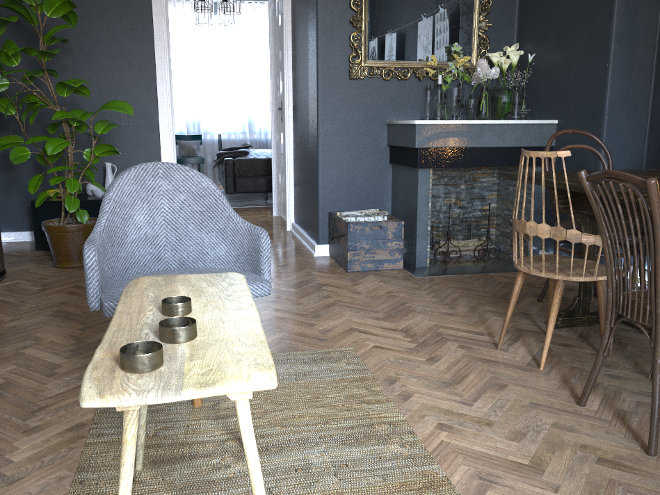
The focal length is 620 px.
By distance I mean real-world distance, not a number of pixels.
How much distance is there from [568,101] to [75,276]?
3.36 m

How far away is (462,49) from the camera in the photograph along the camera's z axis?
4.49 meters

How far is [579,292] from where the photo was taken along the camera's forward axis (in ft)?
9.66

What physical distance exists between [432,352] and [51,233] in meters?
2.76

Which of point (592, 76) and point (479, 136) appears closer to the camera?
point (592, 76)

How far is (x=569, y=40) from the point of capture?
3956 mm

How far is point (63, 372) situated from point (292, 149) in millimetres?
3435

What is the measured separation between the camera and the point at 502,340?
2634 mm

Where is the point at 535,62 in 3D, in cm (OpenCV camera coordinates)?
(144, -129, 435)

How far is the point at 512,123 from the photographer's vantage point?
13.3 ft

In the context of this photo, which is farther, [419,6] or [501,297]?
[419,6]

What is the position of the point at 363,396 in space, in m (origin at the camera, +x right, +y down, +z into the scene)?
(0.12, 0.53, 2.18)

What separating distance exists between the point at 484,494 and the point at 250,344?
0.85 m

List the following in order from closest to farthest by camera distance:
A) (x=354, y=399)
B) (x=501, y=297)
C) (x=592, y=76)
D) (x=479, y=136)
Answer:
1. (x=354, y=399)
2. (x=501, y=297)
3. (x=592, y=76)
4. (x=479, y=136)

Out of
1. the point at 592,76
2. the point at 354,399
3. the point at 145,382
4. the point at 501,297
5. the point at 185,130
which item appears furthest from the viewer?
the point at 185,130

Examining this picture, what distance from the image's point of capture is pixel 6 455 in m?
1.79

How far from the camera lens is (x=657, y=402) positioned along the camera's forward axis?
1.79 metres

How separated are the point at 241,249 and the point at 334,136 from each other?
2.27 meters

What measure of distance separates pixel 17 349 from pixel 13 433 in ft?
2.71

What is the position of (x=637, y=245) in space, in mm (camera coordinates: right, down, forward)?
(1651, -9, 3324)

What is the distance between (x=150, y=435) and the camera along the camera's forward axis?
6.24 ft

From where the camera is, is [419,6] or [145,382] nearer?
[145,382]

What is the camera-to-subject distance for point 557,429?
1948 mm
